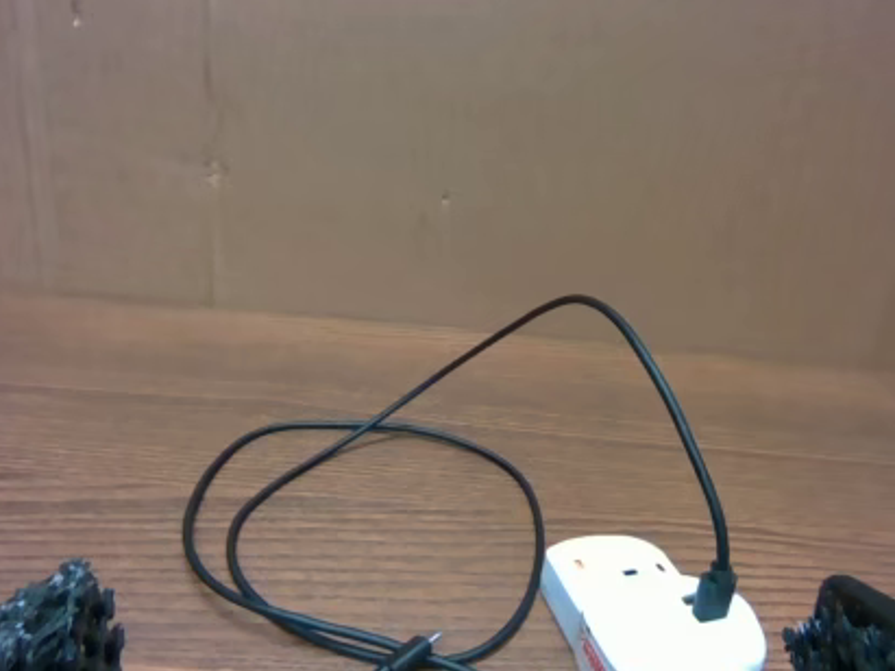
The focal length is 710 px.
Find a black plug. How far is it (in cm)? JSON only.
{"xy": [717, 589], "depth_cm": 26.6}
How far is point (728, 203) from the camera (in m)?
0.597
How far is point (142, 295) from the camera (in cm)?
61.6
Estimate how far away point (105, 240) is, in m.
0.596
